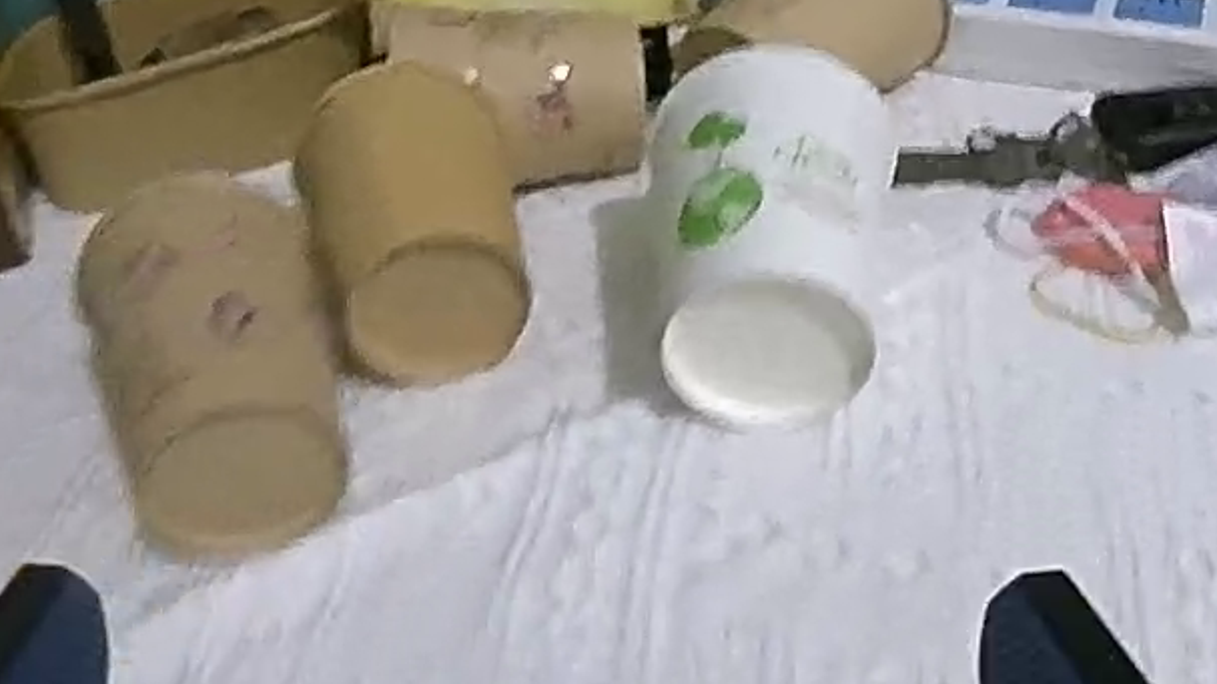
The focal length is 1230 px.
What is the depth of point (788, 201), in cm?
30.0
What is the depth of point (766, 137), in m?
0.316
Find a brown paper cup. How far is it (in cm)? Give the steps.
Location: (399, 167)
Edges: (373, 66), (465, 376)
Apparent size = √((465 − 373)² + (376 − 66)²) = 323 px
Real size ≈ 10.1 cm
Depth = focal length × real size / apparent size = 1230 × 10.1 / 323 = 38.5 cm
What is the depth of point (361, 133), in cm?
36.3
